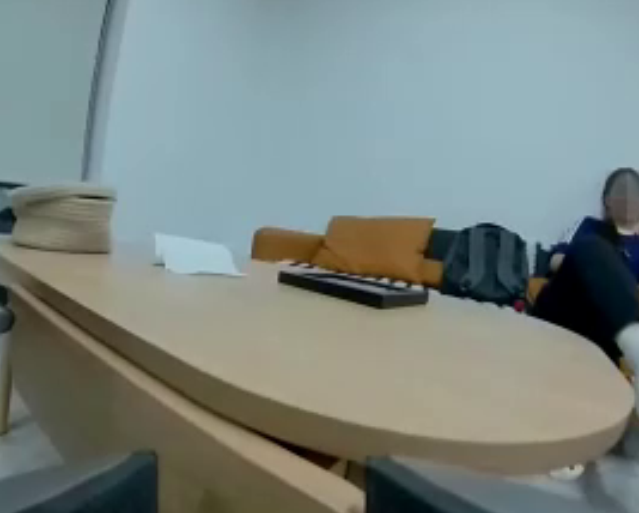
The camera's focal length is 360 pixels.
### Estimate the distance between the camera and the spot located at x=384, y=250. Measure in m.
1.62 metres

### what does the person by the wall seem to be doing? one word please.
sitting

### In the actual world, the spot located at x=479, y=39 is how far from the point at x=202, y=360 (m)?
2.09 metres

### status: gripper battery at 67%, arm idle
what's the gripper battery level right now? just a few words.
it's at 67%

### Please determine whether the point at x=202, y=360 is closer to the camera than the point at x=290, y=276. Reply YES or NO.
YES

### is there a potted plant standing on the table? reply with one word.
no

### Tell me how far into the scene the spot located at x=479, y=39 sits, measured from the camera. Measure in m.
1.67 metres

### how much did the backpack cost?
i can't tell the backpack's price from a photo.

